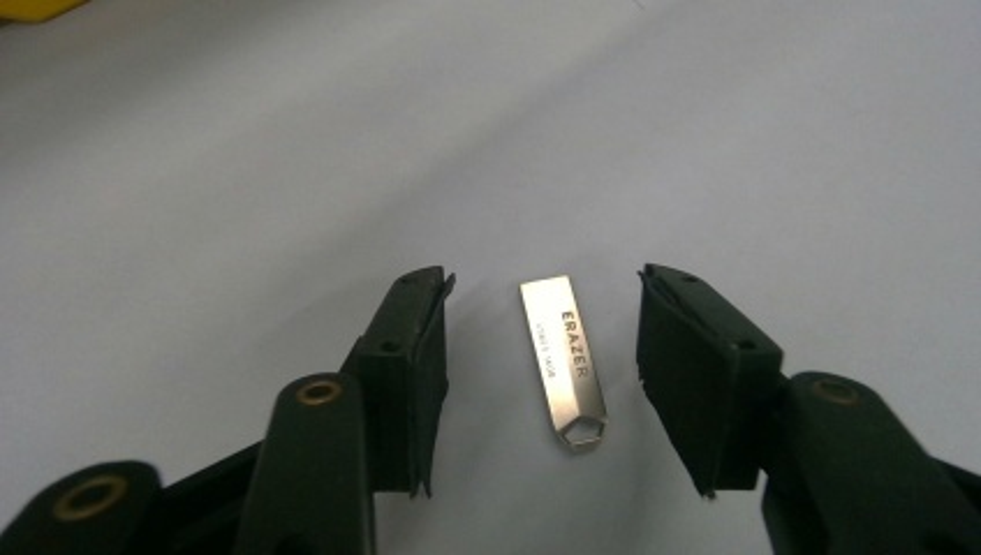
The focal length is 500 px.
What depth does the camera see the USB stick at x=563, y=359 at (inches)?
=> 4.5
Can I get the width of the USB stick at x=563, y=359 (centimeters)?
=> 1.2
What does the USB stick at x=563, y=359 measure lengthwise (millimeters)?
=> 39
